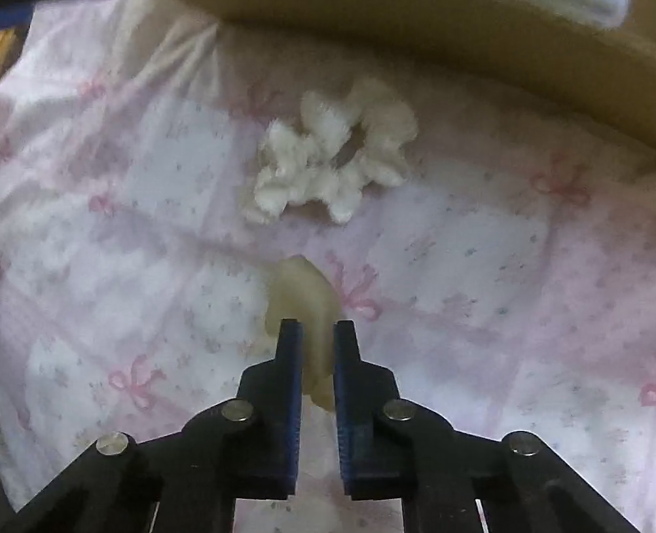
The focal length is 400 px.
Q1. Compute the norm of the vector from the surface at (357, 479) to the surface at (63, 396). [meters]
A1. Estimated: 0.15 meters.

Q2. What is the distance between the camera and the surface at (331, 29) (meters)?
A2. The camera is 0.15 meters from the surface at (331, 29).

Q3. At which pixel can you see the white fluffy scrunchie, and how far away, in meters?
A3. (334, 157), 0.13 meters

